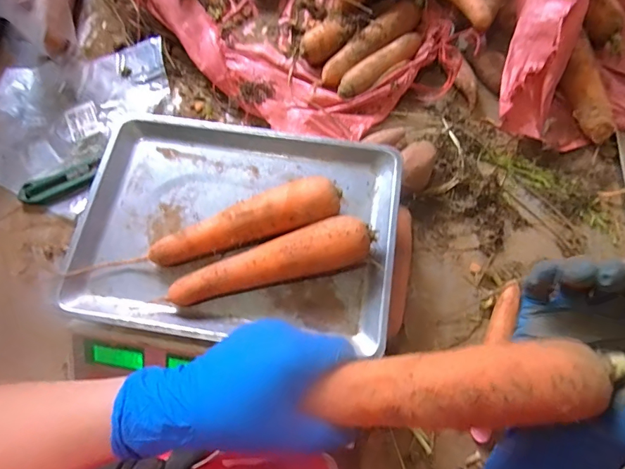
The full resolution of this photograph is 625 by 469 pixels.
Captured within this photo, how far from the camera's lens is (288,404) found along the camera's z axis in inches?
9.77

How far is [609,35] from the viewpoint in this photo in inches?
23.99

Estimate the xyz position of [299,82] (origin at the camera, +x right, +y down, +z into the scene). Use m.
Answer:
(-0.019, -0.222, 0.623)

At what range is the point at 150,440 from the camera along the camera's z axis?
0.753 feet

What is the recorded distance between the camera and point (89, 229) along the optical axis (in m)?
0.466

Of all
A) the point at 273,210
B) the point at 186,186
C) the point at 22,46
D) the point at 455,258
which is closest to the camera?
the point at 273,210

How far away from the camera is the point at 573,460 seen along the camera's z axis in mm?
242

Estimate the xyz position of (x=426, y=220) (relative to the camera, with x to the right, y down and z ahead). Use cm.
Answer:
(15.0, -1.9, 56.2)

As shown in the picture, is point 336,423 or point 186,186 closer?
point 336,423

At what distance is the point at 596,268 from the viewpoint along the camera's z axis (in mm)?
234

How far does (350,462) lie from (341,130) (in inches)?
16.33

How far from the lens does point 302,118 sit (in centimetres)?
60.6

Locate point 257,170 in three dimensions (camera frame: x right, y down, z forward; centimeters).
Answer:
(-6.5, -7.5, 49.6)

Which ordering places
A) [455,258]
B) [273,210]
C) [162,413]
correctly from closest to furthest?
[162,413] → [273,210] → [455,258]

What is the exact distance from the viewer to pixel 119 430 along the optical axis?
228 mm

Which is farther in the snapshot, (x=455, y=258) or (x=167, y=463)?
(x=455, y=258)

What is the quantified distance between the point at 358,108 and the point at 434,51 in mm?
141

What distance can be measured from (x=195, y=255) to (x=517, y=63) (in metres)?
0.493

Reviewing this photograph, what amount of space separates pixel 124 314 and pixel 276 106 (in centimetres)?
35.1

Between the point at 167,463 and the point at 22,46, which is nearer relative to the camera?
the point at 167,463

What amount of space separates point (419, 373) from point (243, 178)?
32.3cm

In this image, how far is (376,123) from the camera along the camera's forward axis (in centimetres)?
60.5

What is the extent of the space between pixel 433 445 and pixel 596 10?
0.629 m
